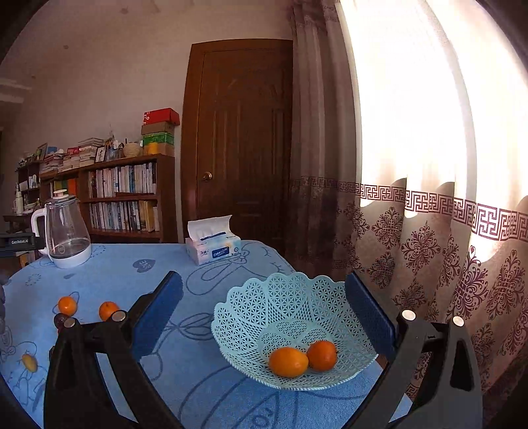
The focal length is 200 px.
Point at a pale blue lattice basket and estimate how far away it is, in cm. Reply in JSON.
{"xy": [294, 310], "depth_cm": 30.1}
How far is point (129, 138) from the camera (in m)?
1.240
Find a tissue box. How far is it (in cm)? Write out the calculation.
Pixel: (210, 242)
Endpoints: (185, 244), (238, 236)
Size in pixels = √((238 - 185)² + (244 - 236)²) = 54 px
True size ≈ 14.1 cm
Depth = focal length × true size / size in pixels = 200 × 14.1 / 54 = 52.2 cm
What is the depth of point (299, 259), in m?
1.096
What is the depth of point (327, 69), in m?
0.855
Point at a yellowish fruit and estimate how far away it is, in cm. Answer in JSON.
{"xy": [288, 362], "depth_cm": 17.5}
